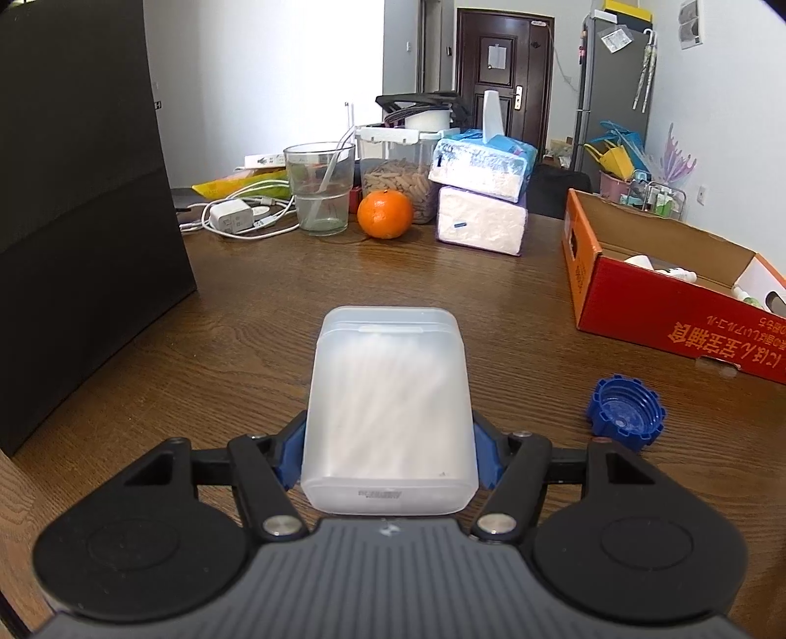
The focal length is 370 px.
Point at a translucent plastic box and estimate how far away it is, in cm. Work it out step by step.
Location: (388, 424)
Endpoints: (308, 410), (471, 412)
Size in pixels = sqrt((471 - 308)**2 + (412 - 410)**2) = 163 px
True size ~ 5.6 cm
Distance from the camera = focal length * true size / size in pixels = 370 * 5.6 / 163 = 12.7 cm
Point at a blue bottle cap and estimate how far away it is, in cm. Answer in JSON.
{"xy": [623, 411], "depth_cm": 20.0}
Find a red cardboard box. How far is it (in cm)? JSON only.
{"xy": [620, 300], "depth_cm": 25.3}
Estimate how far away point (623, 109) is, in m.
2.024
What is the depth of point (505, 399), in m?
0.227
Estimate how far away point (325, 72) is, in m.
2.256
